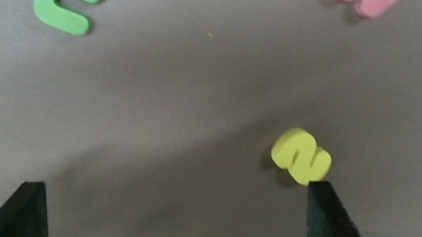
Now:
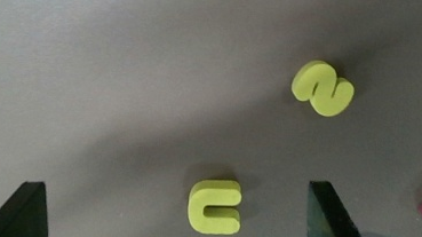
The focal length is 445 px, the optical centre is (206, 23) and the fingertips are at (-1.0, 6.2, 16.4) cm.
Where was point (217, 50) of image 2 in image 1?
[204, 110]
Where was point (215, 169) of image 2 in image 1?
[188, 234]
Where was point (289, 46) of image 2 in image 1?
[273, 112]
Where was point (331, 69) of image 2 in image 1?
[311, 138]
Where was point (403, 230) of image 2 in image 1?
out of view
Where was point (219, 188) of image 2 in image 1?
out of view
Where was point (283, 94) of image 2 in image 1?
[262, 159]
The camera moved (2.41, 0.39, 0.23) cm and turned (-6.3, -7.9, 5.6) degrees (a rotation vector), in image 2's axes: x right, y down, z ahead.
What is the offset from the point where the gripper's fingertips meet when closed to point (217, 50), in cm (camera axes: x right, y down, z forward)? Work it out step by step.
Match in image 1: (204, 110)
Lens distortion: small
Corrected for the turn = (204, 110) rotated by (6.3, 7.9, -5.6) degrees = (271, 57)
Disparity in x = 271 - 217 = 54 px
Pixels from centre = 271 - 206 = 65 px
Depth = (focal length · move right - pixels from centre · move ahead) / disparity = (445 · 2.41 - 65 · 0.23) / 54 = (1072.45 - 14.95) / 54 = 1057.5 / 54 = 19.6 cm
Right of the camera = (x - centre x) · depth / focal length = (217 - 206) · 19.6 / 445 = 0.5 cm
Down from the camera = (y - centre y) · depth / focal length = (50 - 23) · 19.6 / 445 = 1.2 cm
From the fingertips = (right, down, depth) - fingertips = (0.5, 1.2, 19.6) - (-1.0, 6.2, 16.4) = (1.5, -5.0, 3.2) cm
Between the fingers? no
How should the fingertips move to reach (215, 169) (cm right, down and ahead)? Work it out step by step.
Match in image 1: (188, 234)
Lens distortion: small
Corrected for the turn = (188, 234) rotated by (6.3, 7.9, -5.6) degrees = (267, 176)
Disparity in x = 267 - 215 = 52 px
Pixels from centre = 267 - 206 = 61 px
Depth = (focal length · move right - pixels from centre · move ahead) / disparity = (445 · 2.41 - 61 · 0.23) / 52 = (1072.45 - 14.03) / 52 = 1058.42 / 52 = 20.4 cm
Right of the camera = (x - centre x) · depth / focal length = (215 - 206) · 20.4 / 445 = 0.4 cm
Down from the camera = (y - centre y) · depth / focal length = (169 - 23) · 20.4 / 445 = 6.7 cm
From the fingertips = (right, down, depth) - fingertips = (0.4, 6.7, 20.4) - (-1.0, 6.2, 16.4) = (1.4, 0.5, 4.0) cm
Between the fingers? no
